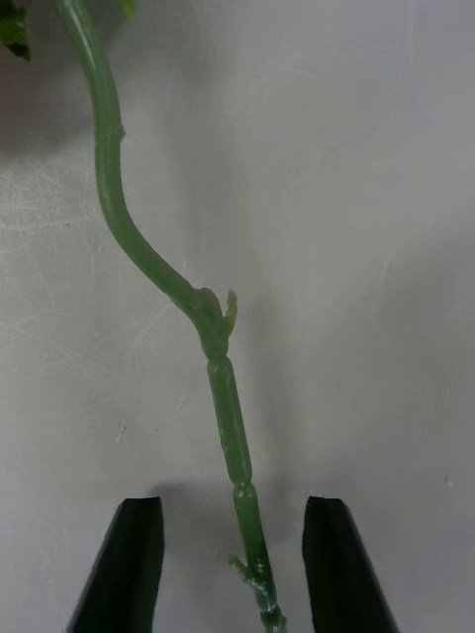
Euclidean the point at x=118, y=83–the point at x=27, y=66 (centimetres) ... 2.1
depth reading for the point at x=62, y=357 (centimetres) ... 10.3
the point at x=342, y=93 depth (from camera) (centimetres) ... 9.9
estimated depth of the point at x=27, y=66 (centimetres) ... 9.2
the point at x=284, y=540 camera distance (centimetres) ... 11.4
range to the point at x=413, y=271 (centimetres) ... 10.6
